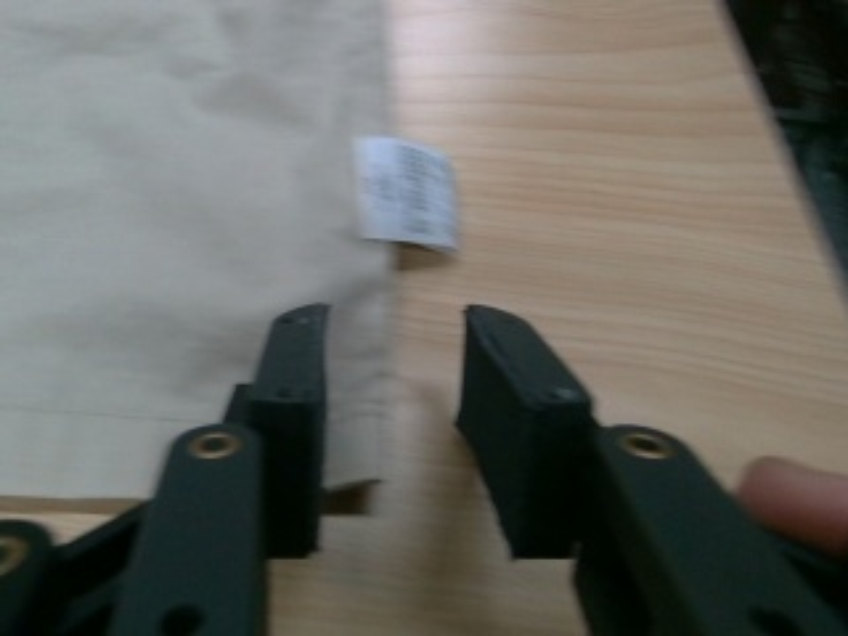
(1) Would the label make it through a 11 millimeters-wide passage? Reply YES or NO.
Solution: NO.
